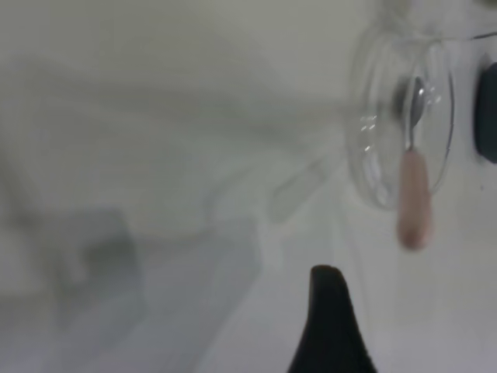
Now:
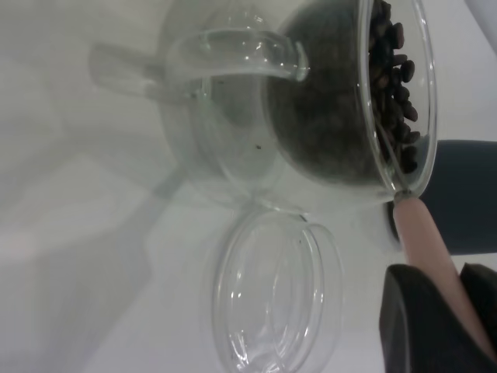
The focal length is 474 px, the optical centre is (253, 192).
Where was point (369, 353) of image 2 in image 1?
[447, 246]
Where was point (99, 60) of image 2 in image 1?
out of view
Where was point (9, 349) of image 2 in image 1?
[224, 71]
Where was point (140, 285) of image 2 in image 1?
[307, 72]
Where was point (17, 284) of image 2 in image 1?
[233, 14]
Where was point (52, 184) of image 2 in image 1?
out of view
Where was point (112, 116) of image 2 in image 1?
out of view
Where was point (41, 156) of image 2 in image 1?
out of view
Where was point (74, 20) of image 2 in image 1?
out of view
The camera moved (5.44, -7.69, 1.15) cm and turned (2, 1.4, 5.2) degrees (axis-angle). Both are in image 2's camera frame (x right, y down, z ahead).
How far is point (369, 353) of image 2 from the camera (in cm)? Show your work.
In image 1: (447, 246)
Lens distortion: small
With the camera's turn undone = (447, 246) rotated by (-2, -1.4, -5.2) degrees = (439, 245)
Parallax in y = 245 − 353 = -108 px
Pixels from centre = 245 − 192 = 53 px
Depth = (focal length × move down − pixels from centre × move ahead) / parallax = (474 × (-7.69) − 53 × 1.15) / (-108) = (-3645.06 − 60.95) / (-108) = -3706.01 / (-108) = 34.3 cm
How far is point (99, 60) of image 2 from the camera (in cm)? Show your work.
In image 1: out of view, so can't triangulate
Estimated depth ≈ 16.6 cm
